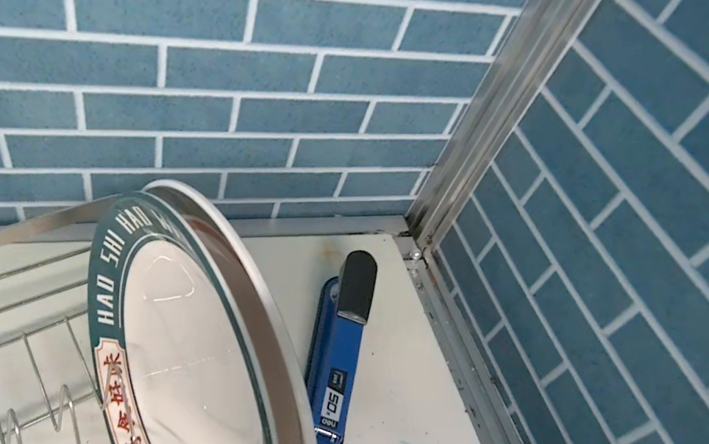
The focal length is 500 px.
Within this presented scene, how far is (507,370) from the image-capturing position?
1.698ft

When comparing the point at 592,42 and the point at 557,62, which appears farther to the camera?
the point at 557,62

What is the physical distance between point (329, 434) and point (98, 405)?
0.169m

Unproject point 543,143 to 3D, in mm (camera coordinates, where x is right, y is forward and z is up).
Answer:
(155, 473, 62)

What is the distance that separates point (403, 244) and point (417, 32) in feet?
0.728

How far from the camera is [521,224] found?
498 millimetres

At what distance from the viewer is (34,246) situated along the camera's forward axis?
0.393 m

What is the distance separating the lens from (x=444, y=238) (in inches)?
23.68

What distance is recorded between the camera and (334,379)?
369mm

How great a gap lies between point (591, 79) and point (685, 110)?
7.5cm

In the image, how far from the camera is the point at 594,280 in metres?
0.430

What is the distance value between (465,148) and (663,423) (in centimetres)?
25.4

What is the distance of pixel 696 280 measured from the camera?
365mm

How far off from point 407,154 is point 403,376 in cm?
20.9

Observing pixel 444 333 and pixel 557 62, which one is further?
pixel 444 333

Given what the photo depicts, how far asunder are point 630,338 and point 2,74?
0.489 m

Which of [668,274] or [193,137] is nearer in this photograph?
[668,274]

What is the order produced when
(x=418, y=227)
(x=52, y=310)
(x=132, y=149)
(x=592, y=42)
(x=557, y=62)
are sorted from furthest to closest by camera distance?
(x=418, y=227), (x=557, y=62), (x=592, y=42), (x=132, y=149), (x=52, y=310)

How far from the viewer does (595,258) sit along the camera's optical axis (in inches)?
16.93

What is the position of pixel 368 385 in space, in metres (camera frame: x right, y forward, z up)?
(0.007, 0.425, -0.129)

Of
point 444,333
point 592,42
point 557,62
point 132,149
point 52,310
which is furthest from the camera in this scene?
point 444,333

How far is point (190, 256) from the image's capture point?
0.216 m

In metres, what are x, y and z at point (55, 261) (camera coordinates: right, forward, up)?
(-0.261, 0.390, -0.033)
